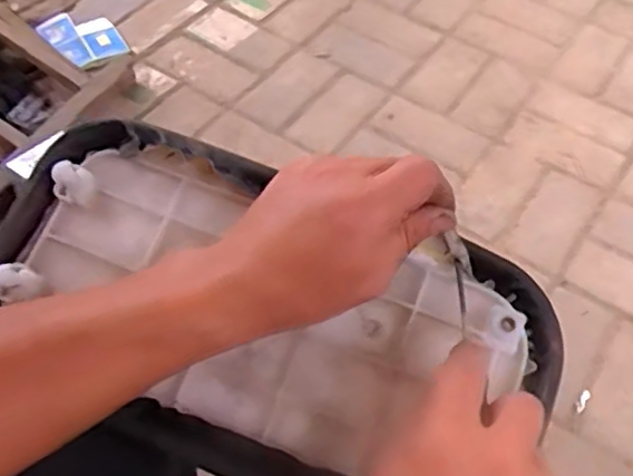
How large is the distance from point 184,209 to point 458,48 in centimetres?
96.2

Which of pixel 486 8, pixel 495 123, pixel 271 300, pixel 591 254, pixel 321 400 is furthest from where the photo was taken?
pixel 486 8

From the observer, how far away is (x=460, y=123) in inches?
44.69

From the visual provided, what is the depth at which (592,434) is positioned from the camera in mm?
834

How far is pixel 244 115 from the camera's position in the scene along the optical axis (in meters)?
1.211

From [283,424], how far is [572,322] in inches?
26.12

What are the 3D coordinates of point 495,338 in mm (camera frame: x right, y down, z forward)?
(96, 54, 371)

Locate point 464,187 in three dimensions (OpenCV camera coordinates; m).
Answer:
(0.226, -0.077, 1.063)

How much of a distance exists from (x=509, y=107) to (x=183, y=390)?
930 millimetres

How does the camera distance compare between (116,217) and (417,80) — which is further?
(417,80)

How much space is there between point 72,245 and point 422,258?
0.640 feet

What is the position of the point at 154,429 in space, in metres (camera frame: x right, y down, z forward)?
(-0.082, 0.097, 0.367)

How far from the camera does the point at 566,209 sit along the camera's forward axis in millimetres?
1038

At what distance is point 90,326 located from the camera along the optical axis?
12.77 inches

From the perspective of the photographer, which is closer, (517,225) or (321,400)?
(321,400)

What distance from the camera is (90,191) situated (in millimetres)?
403

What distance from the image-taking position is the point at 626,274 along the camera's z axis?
0.964m

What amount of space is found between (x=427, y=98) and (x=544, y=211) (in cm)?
28.5

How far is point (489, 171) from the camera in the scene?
3.542 ft

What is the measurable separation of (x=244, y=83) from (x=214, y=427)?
924 millimetres

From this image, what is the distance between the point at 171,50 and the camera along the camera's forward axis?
1252 mm

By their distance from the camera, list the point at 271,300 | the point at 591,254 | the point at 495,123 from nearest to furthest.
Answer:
the point at 271,300, the point at 591,254, the point at 495,123

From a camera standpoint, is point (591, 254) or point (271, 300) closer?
point (271, 300)
